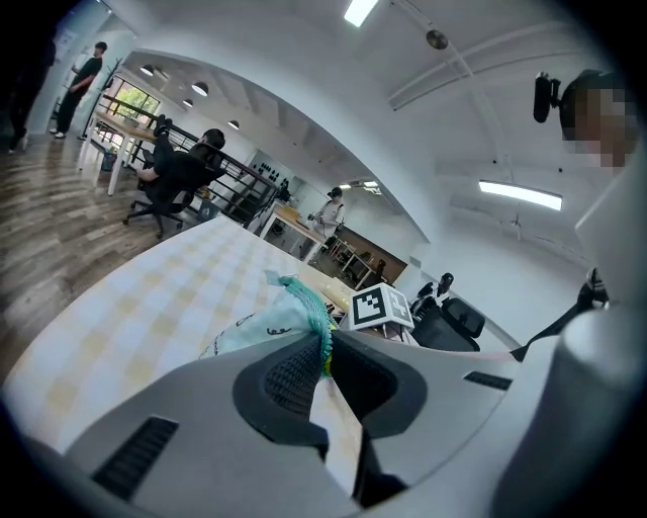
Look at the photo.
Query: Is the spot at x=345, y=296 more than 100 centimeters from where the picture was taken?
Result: no
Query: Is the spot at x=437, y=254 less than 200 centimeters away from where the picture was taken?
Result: no
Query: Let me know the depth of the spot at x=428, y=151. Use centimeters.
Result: About 243.0 centimeters.
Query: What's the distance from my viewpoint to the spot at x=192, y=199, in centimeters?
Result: The spot at x=192, y=199 sits about 121.2 centimeters away.
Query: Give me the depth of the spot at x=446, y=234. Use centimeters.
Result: Estimated at 316.4 centimeters.
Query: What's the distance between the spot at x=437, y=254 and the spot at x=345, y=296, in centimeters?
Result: ~370.8 centimeters
